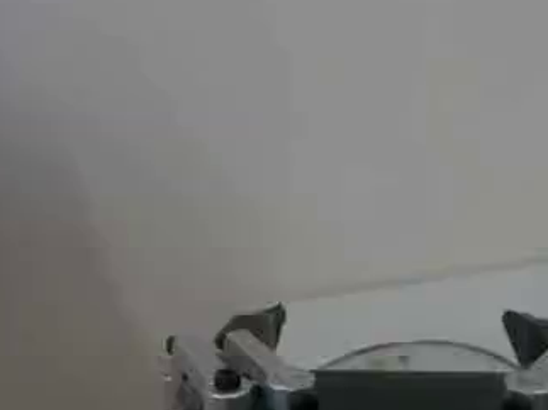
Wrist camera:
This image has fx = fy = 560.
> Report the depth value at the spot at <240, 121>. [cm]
71.0
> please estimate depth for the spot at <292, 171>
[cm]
71.9
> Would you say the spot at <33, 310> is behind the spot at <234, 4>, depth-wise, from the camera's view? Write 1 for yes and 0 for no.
1
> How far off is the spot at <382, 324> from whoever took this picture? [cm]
66.5
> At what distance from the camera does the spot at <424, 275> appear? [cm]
72.9
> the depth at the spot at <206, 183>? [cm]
75.3
